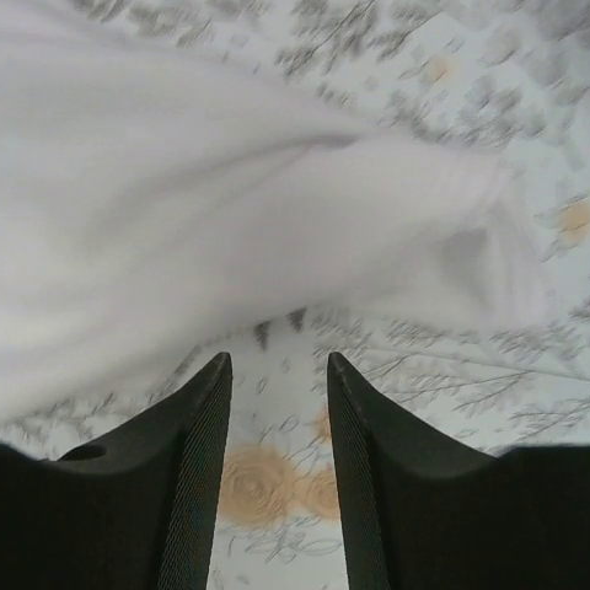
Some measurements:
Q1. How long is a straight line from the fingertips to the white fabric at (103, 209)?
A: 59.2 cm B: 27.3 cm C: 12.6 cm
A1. C

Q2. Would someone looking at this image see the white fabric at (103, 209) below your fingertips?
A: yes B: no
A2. B

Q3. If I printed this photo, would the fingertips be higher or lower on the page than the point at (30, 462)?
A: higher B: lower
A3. A

